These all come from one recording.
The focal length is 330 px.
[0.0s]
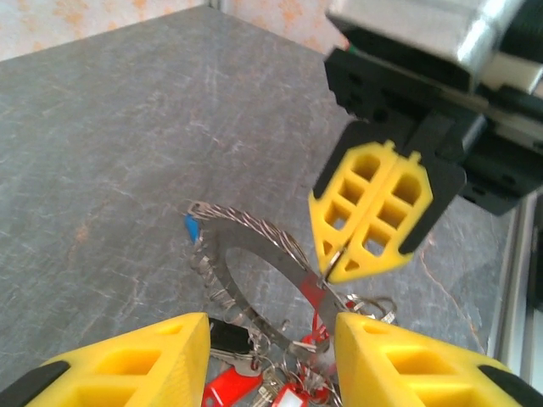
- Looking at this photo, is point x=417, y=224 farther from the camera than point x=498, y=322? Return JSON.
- {"result": false}
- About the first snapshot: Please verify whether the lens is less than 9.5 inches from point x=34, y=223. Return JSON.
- {"result": false}
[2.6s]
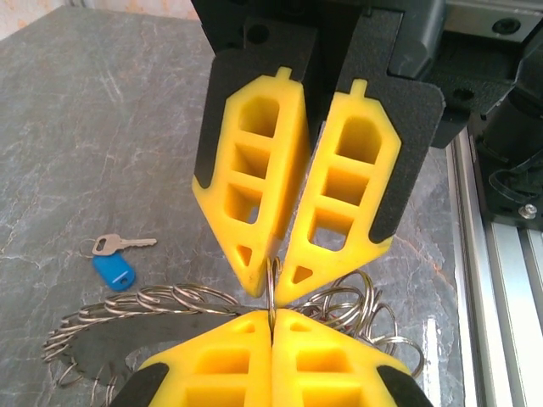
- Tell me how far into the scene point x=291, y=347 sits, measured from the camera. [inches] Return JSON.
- {"result_in": 2.8}
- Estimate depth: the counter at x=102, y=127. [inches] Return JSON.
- {"result_in": 15.8}
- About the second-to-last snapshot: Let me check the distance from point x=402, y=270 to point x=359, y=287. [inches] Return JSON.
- {"result_in": 2.2}
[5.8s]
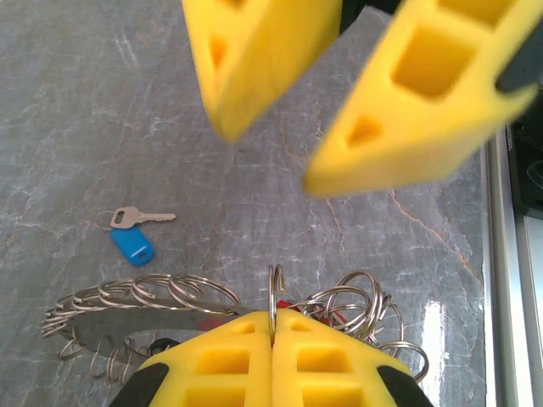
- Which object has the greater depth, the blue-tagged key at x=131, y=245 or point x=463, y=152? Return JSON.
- {"result": "blue-tagged key at x=131, y=245"}
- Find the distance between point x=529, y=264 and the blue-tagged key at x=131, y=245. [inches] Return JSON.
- {"result_in": 12.7}
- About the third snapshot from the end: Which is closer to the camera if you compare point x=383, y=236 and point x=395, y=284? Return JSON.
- {"result": "point x=383, y=236"}
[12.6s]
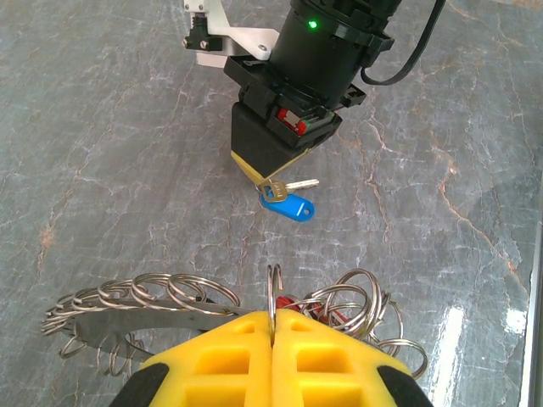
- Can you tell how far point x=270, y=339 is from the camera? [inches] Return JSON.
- {"result_in": 2.9}
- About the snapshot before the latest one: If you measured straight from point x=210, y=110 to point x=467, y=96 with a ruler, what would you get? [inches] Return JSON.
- {"result_in": 1.8}
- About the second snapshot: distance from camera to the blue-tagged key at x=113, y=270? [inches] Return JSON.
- {"result_in": 10.8}
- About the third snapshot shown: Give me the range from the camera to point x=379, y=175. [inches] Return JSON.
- {"result_in": 2.6}
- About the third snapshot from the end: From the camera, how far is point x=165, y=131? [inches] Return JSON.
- {"result_in": 15.7}
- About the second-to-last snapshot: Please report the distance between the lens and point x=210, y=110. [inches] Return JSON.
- {"result_in": 2.7}
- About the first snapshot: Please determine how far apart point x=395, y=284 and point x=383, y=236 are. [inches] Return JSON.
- {"result_in": 8.2}
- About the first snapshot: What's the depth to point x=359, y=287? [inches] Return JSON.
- {"result_in": 12.4}
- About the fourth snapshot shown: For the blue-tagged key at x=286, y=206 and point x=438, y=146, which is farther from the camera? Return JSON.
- {"result": "point x=438, y=146"}
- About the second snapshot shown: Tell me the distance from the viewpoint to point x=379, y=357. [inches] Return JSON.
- {"result_in": 2.6}
